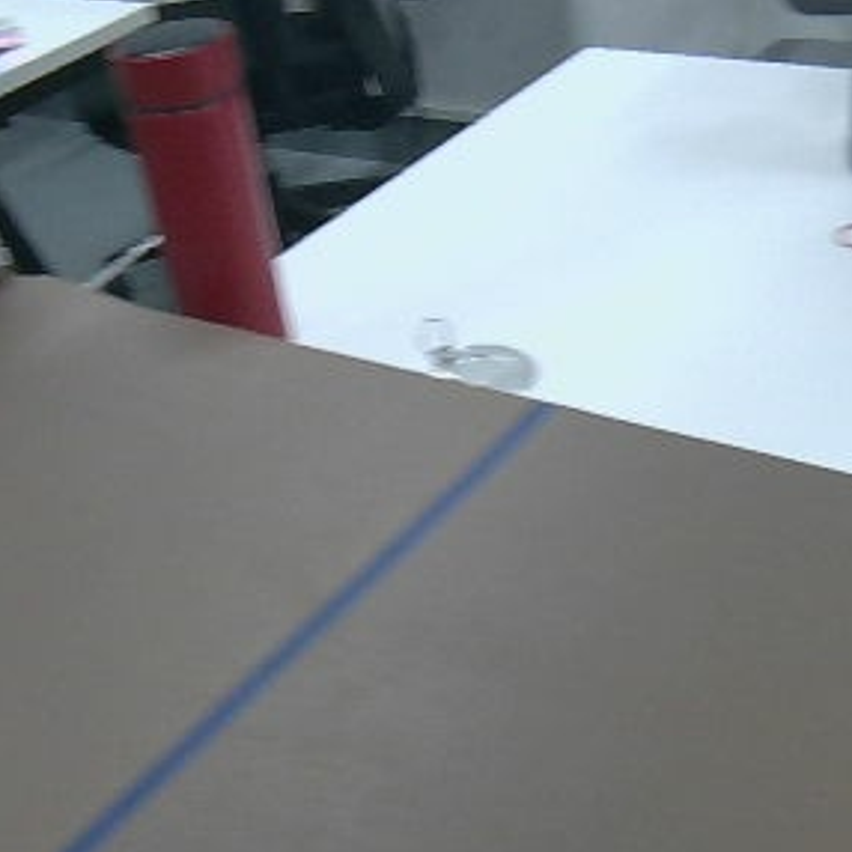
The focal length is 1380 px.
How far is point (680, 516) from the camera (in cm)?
55.9
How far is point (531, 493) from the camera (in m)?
0.584
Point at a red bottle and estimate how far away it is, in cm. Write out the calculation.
Position in the image: (210, 177)
Opposite edges: (167, 21), (231, 324)
Size in pixels = sqrt((231 - 167)**2 + (324 - 21)**2) = 310 px
Actual size ~ 15.6 cm
Distance = focal length * actual size / size in pixels = 1380 * 15.6 / 310 = 69.4 cm
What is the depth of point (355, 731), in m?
0.488
